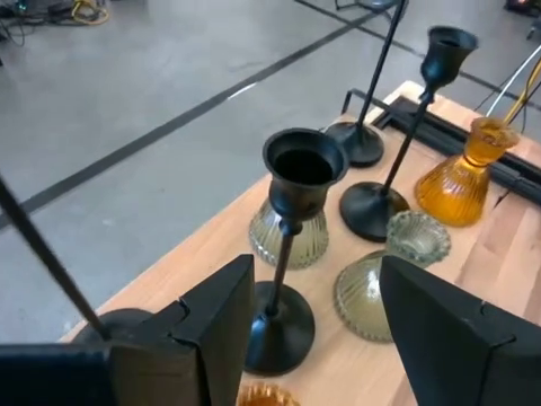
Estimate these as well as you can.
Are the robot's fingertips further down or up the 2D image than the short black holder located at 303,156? The robot's fingertips are further down in the 2D image.
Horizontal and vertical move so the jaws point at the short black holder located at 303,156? Needs 0.003 m left and 0.023 m up to point at the short black holder located at 303,156.
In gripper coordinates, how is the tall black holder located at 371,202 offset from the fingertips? In the end effector's own frame, reaching the tall black holder located at 371,202 takes a move of 0.068 m right, 0.057 m down and 0.225 m forward.
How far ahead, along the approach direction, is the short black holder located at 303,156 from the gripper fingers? Still 0.051 m.
